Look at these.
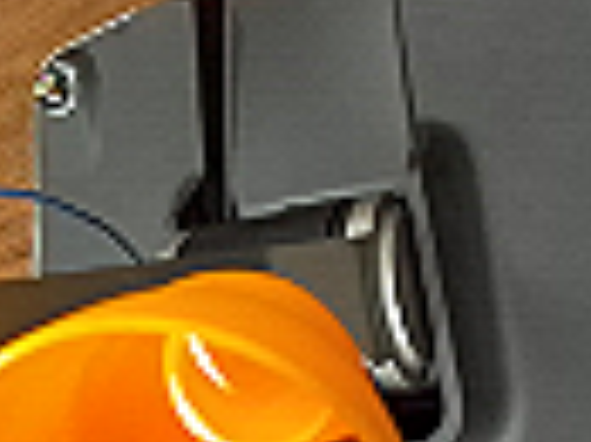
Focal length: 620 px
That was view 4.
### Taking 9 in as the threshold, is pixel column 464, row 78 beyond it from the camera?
yep

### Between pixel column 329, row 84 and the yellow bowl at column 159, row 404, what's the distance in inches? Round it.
roughly 16 in

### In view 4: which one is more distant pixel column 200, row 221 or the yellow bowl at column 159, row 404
pixel column 200, row 221

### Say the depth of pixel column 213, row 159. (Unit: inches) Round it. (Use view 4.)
roughly 22 in

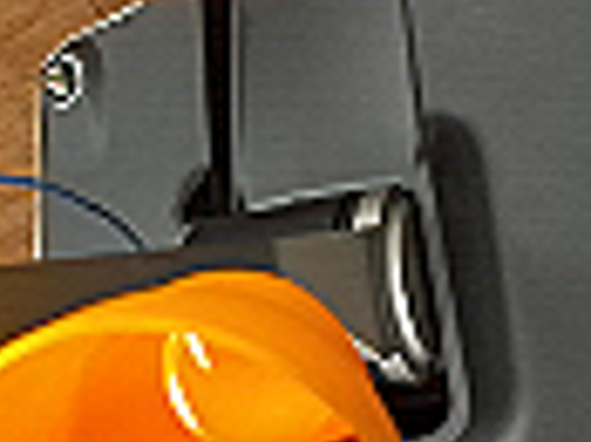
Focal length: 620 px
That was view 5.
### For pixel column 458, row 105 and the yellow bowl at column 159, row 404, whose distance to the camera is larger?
pixel column 458, row 105

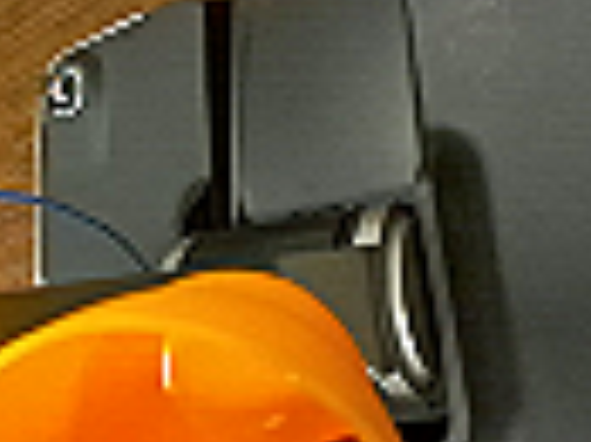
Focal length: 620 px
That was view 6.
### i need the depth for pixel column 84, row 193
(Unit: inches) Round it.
roughly 24 in

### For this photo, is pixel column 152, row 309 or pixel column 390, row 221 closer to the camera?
pixel column 152, row 309

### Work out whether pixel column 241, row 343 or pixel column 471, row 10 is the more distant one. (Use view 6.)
pixel column 471, row 10

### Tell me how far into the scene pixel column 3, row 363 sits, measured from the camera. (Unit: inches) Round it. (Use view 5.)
roughly 5 in

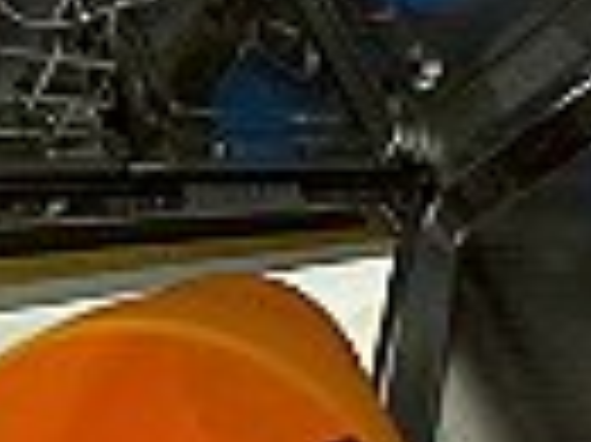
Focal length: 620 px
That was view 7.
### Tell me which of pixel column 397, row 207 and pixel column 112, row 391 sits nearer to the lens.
pixel column 112, row 391

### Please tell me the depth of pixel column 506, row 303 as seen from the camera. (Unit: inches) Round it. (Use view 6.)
roughly 15 in

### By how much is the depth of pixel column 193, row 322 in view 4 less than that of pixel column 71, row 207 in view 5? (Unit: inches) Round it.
20 in

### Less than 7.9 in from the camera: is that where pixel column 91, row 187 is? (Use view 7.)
nope

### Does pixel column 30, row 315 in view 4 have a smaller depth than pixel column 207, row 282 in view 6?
nope

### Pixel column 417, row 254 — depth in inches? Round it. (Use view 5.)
roughly 15 in

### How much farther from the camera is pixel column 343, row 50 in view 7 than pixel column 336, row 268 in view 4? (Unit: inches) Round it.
14 in

